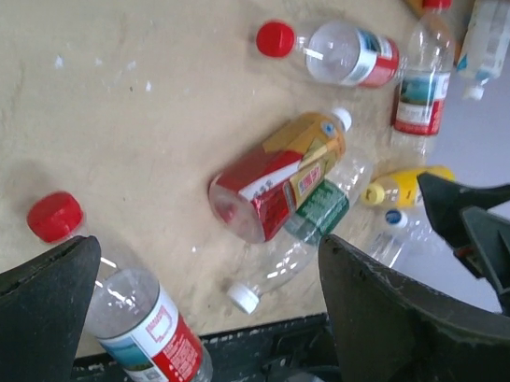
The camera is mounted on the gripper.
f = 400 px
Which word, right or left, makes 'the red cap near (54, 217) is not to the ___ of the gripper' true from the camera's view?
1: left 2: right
2: right
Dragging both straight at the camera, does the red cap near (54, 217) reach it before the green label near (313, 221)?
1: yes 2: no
1: yes
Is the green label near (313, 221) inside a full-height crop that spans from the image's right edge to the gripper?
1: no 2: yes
2: yes
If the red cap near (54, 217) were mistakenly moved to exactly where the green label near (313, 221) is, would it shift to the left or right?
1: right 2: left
1: right
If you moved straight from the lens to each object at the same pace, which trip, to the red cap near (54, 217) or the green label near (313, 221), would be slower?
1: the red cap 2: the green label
2: the green label
